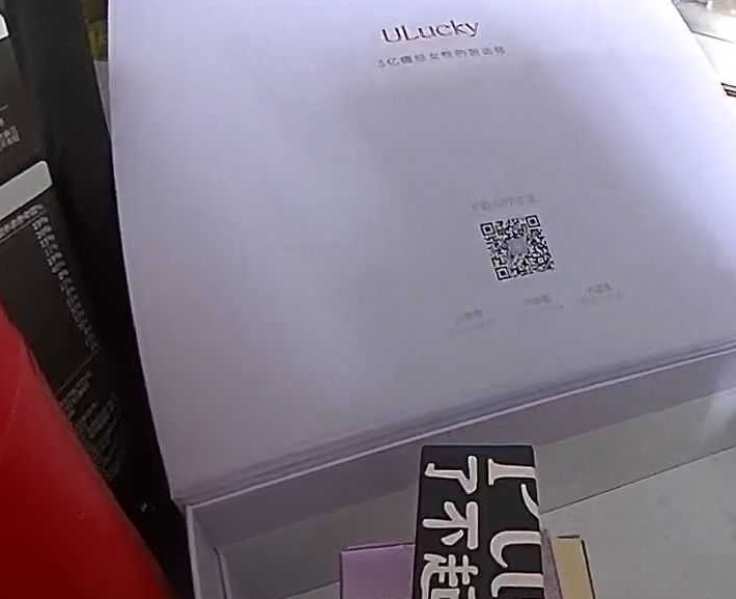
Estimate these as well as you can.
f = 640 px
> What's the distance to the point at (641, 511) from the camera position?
That's 19.7 cm.
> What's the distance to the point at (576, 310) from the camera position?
That's 18.1 cm.
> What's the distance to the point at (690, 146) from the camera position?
That's 20.6 cm.
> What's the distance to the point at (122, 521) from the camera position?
That's 13.3 cm.
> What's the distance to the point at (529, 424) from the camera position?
That's 17.6 cm.
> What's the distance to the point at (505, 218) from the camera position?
That's 18.9 cm.
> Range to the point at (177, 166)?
Maybe 19.1 cm.
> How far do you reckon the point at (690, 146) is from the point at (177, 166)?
I'd say 17.2 cm.
